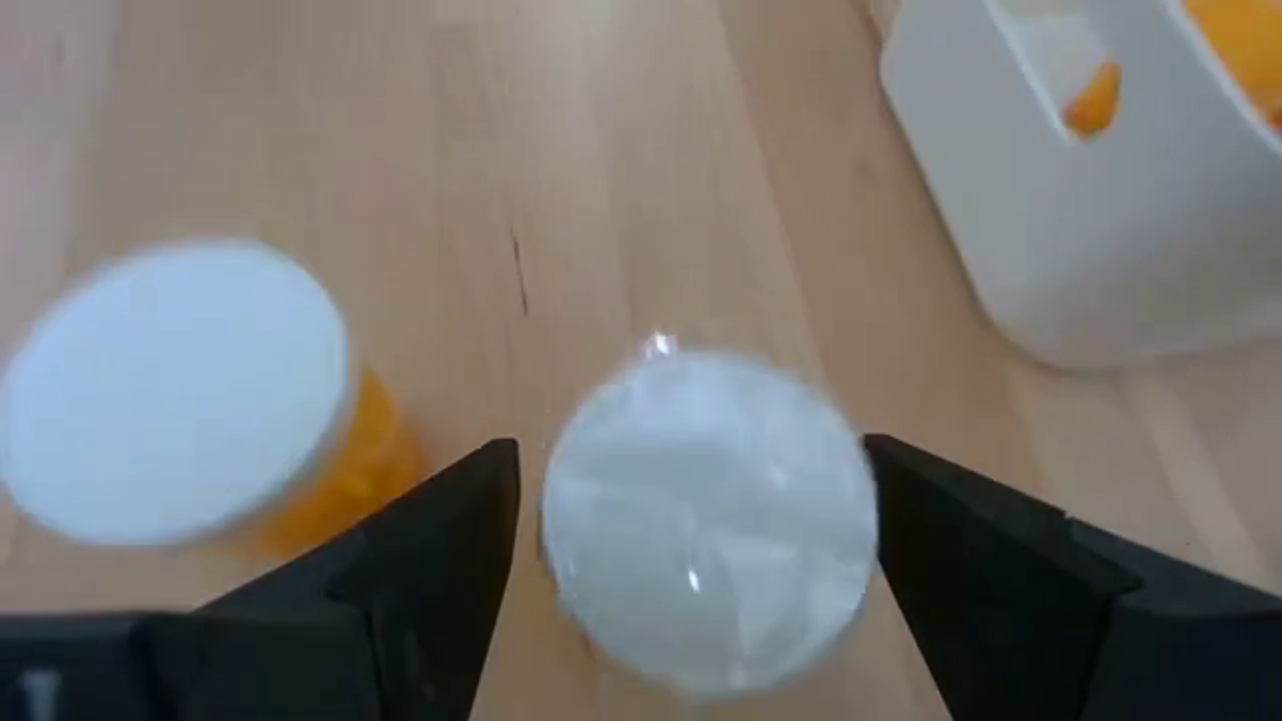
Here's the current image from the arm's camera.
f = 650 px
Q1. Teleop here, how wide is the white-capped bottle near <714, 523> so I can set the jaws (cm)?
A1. The white-capped bottle near <714, 523>: about 5 centimeters.

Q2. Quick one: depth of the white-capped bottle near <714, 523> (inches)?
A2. About 3 inches from the camera.

